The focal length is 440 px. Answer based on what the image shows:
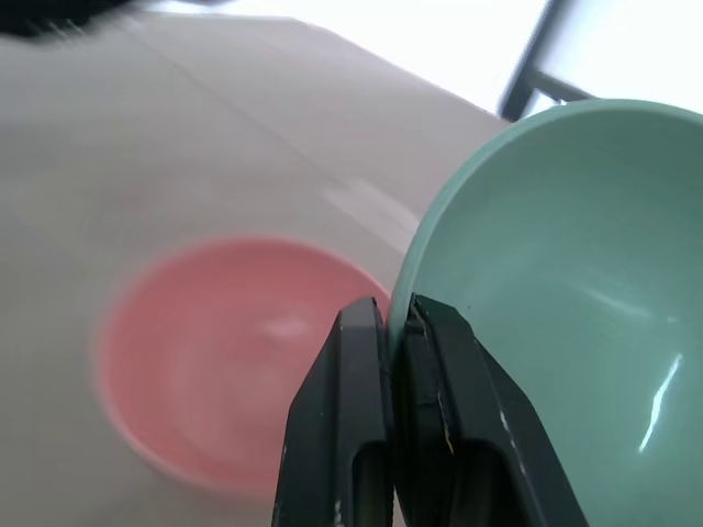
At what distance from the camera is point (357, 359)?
70mm

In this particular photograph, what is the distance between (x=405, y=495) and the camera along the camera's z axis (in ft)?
0.217

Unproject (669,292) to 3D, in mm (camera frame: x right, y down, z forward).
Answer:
(97, 9, 128)

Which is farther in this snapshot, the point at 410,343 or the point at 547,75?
the point at 547,75

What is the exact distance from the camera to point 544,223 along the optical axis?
12.0 cm

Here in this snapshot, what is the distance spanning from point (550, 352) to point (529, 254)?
1.17 inches

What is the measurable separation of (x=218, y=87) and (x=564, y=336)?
46.3 centimetres

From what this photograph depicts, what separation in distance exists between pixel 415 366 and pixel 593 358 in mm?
86

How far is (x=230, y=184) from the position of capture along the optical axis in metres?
0.348

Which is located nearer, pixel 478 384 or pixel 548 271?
pixel 478 384

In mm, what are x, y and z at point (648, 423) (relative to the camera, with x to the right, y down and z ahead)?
(91, 48, 128)

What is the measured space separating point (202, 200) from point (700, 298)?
11.61 inches

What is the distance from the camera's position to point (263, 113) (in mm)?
458

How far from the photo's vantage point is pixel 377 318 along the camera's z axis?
7.9cm

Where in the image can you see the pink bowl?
(219, 358)

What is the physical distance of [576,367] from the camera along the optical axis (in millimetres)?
126

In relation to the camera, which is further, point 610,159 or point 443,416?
point 610,159

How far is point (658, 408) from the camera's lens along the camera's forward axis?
12.8cm
